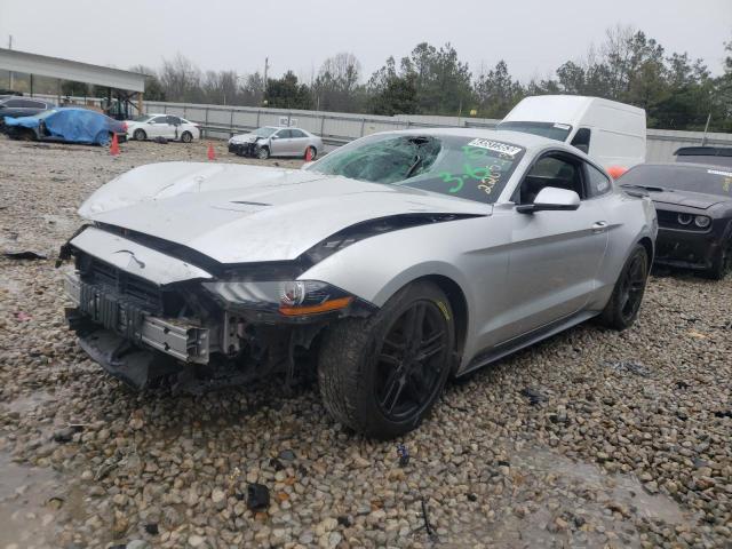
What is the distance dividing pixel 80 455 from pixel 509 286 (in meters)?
2.24

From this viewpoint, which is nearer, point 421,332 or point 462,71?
point 421,332

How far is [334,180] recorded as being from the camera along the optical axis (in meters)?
3.50

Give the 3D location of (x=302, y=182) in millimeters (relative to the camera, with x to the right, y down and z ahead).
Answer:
(-380, -551, 3434)

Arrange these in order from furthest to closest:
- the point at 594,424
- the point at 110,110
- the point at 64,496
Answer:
the point at 110,110 → the point at 594,424 → the point at 64,496

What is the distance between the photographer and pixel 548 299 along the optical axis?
3576 mm

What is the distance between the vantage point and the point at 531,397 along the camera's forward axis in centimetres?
343

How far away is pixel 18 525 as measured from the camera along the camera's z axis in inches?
80.2

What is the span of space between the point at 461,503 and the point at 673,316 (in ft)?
13.3

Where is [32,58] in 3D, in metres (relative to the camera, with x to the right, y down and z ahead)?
(-16.95, -10.96, 29.19)

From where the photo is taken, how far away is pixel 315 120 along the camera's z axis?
3144 centimetres

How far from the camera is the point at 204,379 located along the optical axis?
247 cm

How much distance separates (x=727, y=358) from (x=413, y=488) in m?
3.26

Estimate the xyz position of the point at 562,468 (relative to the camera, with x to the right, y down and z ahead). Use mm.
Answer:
(930, 919, 2721)

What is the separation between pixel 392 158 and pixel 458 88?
5465cm

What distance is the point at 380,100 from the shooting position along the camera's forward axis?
1688 inches

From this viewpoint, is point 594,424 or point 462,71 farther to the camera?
point 462,71

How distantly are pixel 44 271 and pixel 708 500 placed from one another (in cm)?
509

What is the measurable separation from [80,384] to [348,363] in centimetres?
160

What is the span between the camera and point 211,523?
2.13 m

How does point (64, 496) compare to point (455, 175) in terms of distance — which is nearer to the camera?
point (64, 496)

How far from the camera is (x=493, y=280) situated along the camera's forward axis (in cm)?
301

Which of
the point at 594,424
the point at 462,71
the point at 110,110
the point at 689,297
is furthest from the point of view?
the point at 462,71
